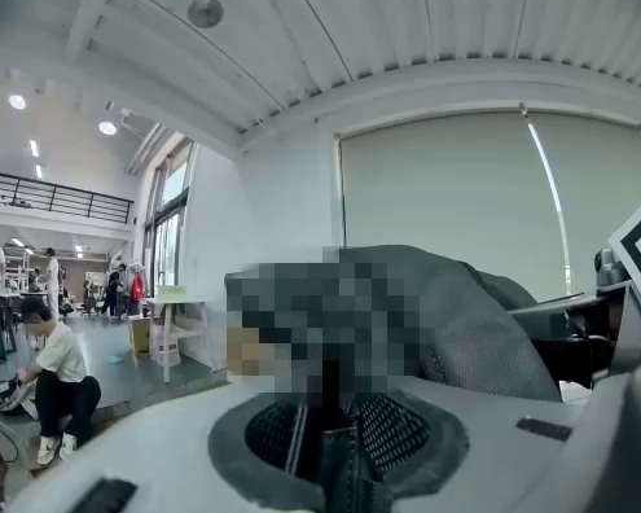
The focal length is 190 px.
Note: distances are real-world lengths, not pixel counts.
line length the point at (x=390, y=204) to the point at (x=268, y=216):
1.1 metres
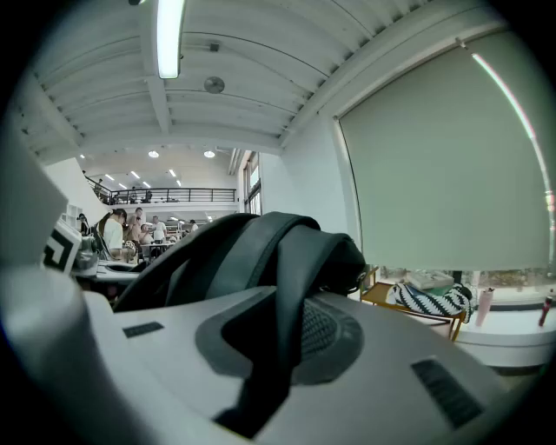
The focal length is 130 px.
line length the point at (x=302, y=153) to the point at (x=386, y=216):
1.4 metres
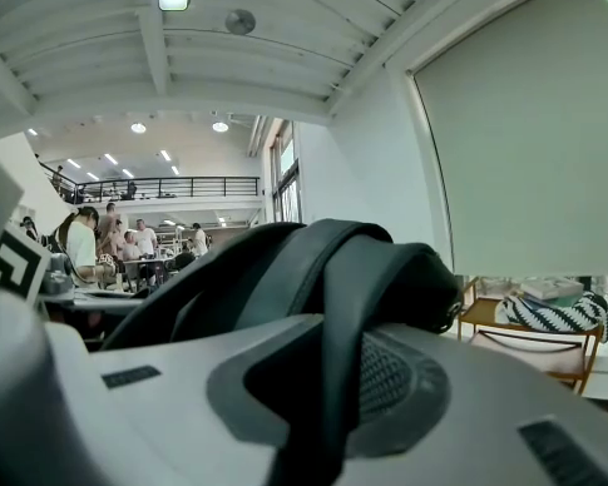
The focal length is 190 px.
line length the point at (x=319, y=143) to the point at (x=169, y=114):
6.3 metres
